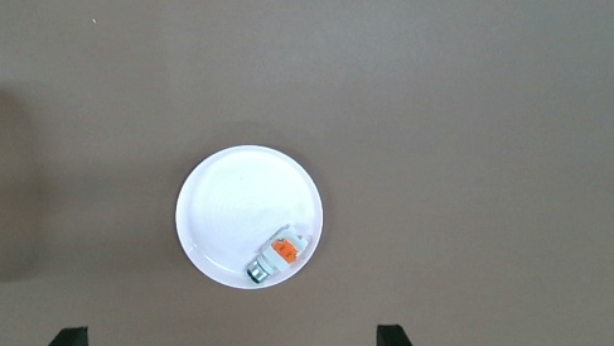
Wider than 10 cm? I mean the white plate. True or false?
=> true
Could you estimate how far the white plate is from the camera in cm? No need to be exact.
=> About 62 cm.
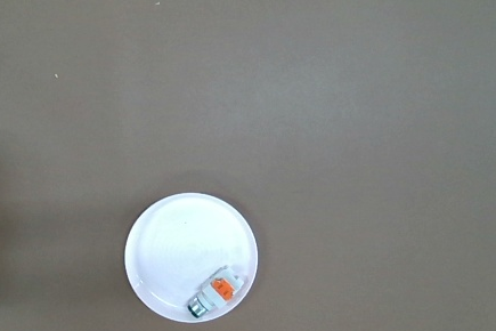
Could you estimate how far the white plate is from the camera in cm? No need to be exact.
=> About 62 cm.
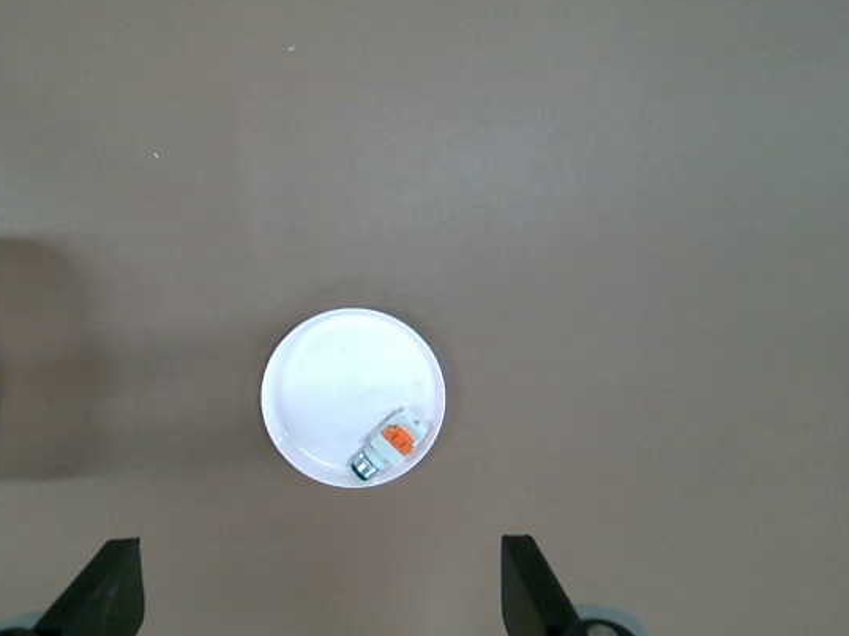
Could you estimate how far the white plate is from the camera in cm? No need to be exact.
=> About 62 cm.
